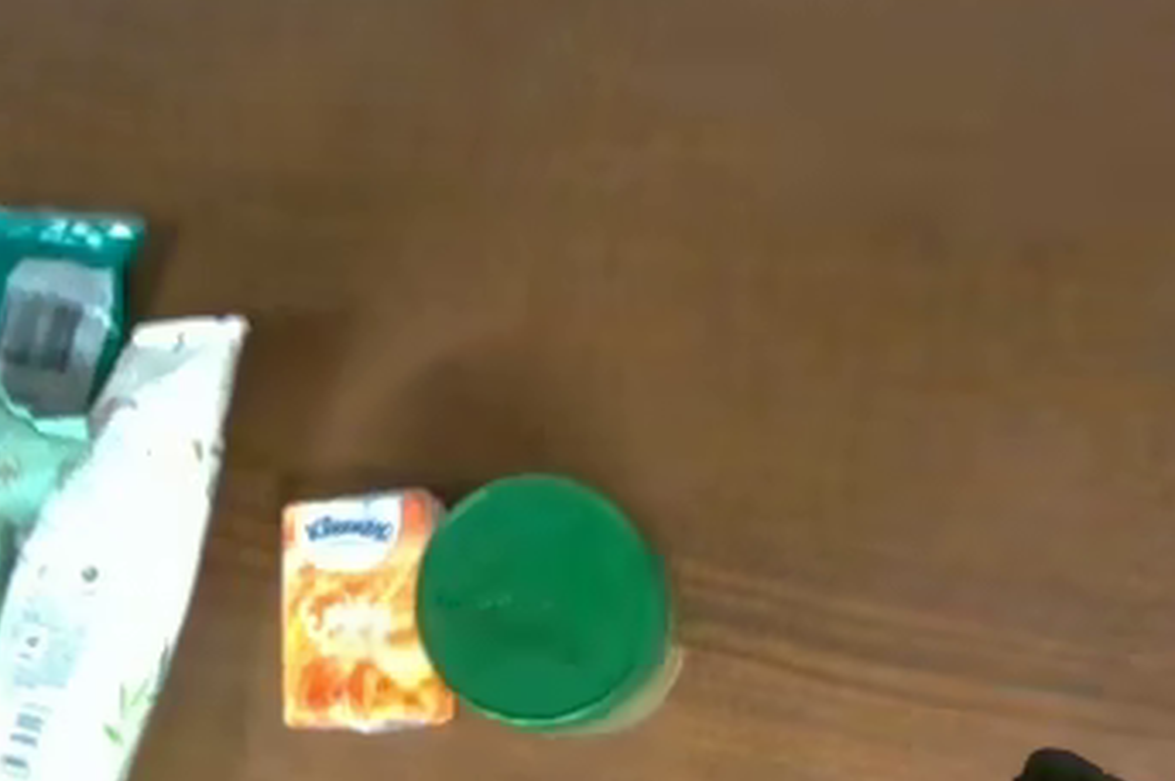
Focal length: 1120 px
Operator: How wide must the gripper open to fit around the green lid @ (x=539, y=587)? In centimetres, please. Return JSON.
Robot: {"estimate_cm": 6.6}
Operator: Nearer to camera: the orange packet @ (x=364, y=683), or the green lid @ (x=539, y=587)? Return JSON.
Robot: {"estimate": "green lid"}
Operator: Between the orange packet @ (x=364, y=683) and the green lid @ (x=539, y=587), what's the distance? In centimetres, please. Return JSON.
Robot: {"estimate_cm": 9.4}
